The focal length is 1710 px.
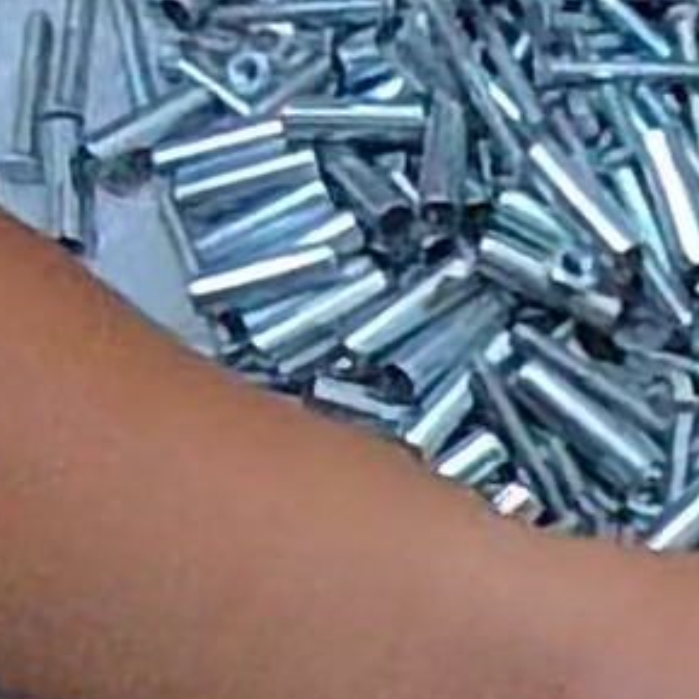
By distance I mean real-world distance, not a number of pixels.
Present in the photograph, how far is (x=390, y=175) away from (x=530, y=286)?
0.176 ft

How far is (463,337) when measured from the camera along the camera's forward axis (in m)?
0.436

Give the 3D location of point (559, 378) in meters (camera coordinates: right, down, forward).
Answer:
(0.052, 0.007, 0.420)

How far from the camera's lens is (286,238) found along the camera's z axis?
45.6 centimetres

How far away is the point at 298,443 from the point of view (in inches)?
13.50

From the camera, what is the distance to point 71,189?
1.571 feet

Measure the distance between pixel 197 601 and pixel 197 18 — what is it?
8.17 inches

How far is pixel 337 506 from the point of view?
1.089ft

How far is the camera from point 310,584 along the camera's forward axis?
32.7 centimetres

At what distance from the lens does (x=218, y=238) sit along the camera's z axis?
1.512 ft

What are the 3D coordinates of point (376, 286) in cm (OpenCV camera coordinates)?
(0.7, -1.6, 44.3)

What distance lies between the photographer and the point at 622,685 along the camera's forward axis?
296 mm

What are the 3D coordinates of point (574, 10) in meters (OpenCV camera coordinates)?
(0.062, -0.093, 0.466)

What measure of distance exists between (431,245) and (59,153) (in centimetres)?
11.1

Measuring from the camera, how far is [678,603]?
30.3 cm

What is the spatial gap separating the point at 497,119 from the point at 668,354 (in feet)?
0.260

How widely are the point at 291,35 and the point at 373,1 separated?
0.089ft
